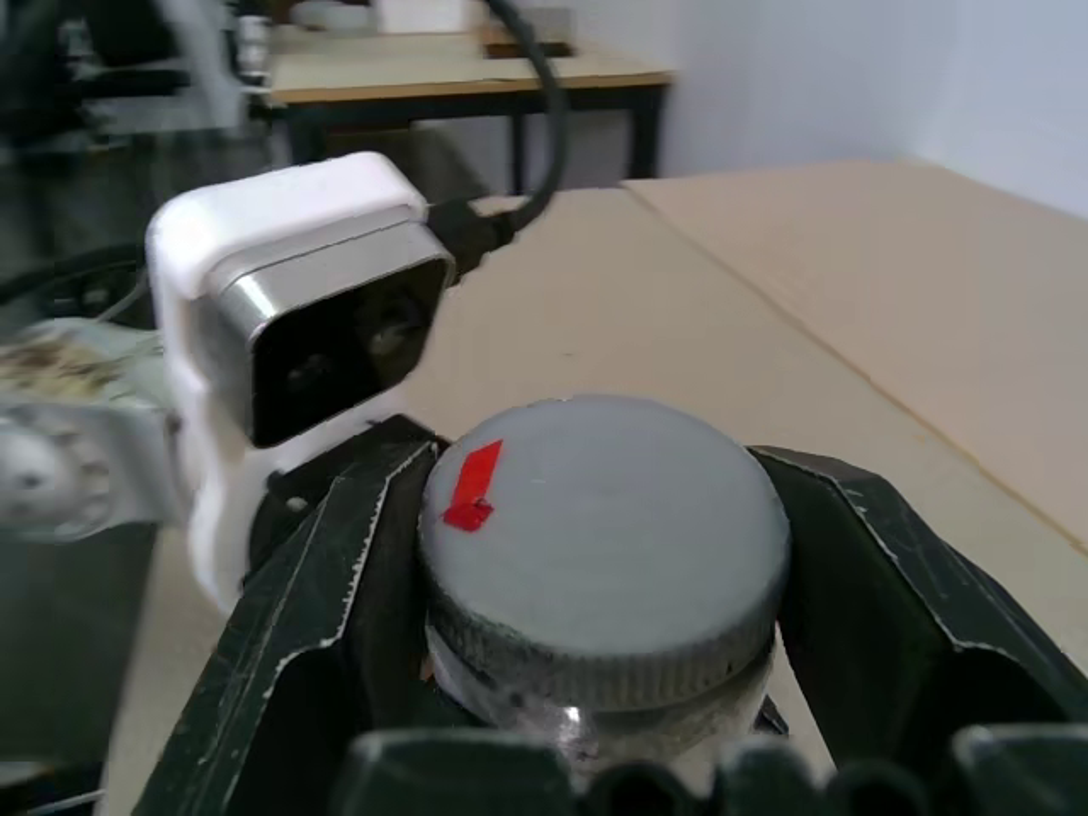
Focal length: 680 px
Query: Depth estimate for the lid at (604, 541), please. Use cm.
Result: 7.8cm.
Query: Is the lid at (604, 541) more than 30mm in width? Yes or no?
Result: Yes.
